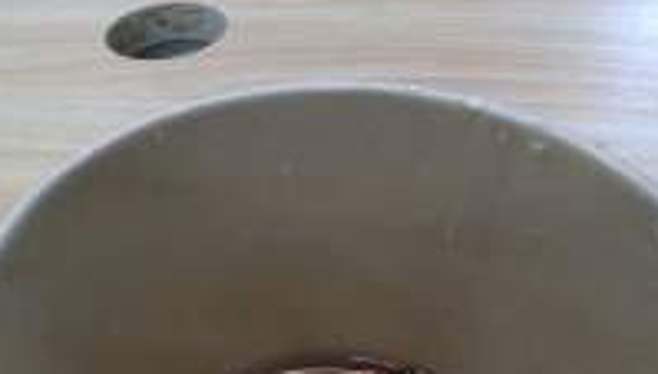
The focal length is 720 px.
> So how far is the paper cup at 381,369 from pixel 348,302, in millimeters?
16mm
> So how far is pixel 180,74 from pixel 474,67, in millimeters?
106mm
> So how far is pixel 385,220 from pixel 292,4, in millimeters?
218mm
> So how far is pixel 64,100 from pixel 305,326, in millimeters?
171mm
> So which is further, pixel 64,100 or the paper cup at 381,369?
pixel 64,100
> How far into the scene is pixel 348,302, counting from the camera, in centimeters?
11.8cm
